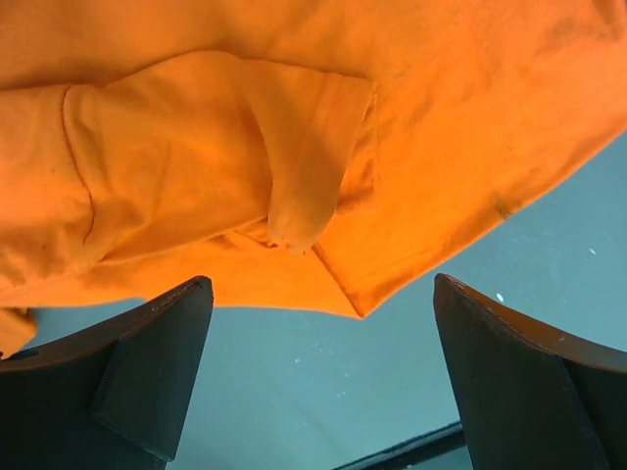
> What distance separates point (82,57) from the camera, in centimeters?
16 centimeters.
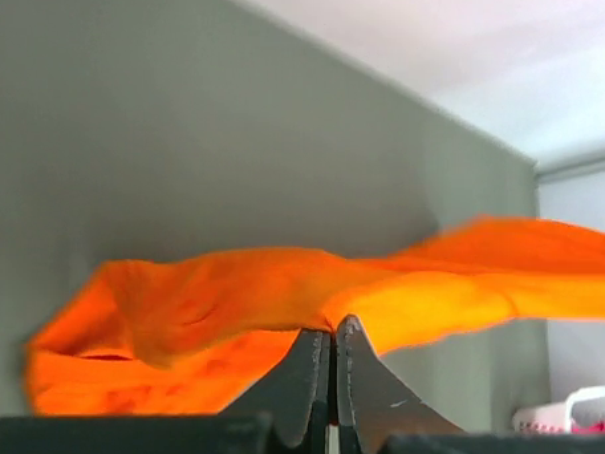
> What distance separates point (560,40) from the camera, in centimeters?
62 centimeters.
